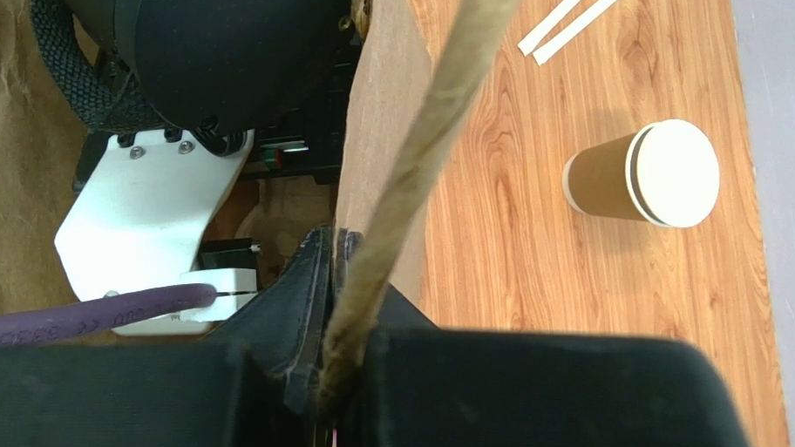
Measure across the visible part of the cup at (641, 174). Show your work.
Real span ≈ 7.4 cm
Endpoints: (641, 129), (641, 220)
Apparent span = 220 - 129 = 91 px
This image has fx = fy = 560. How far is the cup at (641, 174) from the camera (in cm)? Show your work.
Depth = focal length * real span / apparent span = 560 * 7.4 / 91 = 45.5 cm
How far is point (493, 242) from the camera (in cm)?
51.8
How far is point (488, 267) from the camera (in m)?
0.513
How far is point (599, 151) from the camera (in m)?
0.509
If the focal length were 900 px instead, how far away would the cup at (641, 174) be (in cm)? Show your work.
Depth = focal length * real span / apparent span = 900 * 7.4 / 91 = 73.2 cm
